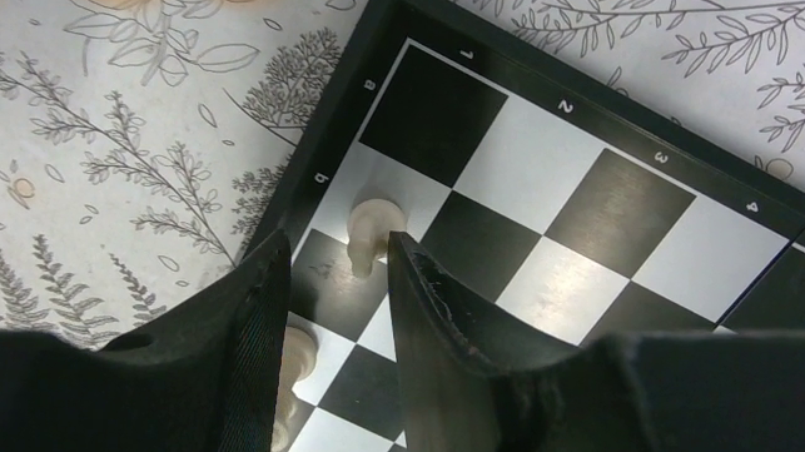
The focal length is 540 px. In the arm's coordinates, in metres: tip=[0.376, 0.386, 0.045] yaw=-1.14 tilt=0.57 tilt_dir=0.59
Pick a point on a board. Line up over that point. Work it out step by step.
Board: pixel (601, 222)
Where the gripper would land: (346, 216)
Error right in the image ≈ 0.077 m
Error up in the image ≈ 0.000 m
Image right, in the arm's axes = (cos(yaw), sin(yaw)) = (cos(-1.14), sin(-1.14)) = (0.418, -0.909)
Image up, in the arm's axes = (-sin(yaw), cos(yaw)) = (0.909, 0.418)
Move = error right × image right + error up × image up = 0.077 × (0.418, -0.909) + 0.000 × (0.909, 0.418) = (0.032, -0.070) m
Target = tip + move = (0.376, 0.386) + (0.032, -0.070) = (0.408, 0.316) m
Length of the move = √(0.032² + (-0.070)²) = 0.077 m
Lined up before the move (within 0.02 m)? 0.077 ≥ 0.02, so no
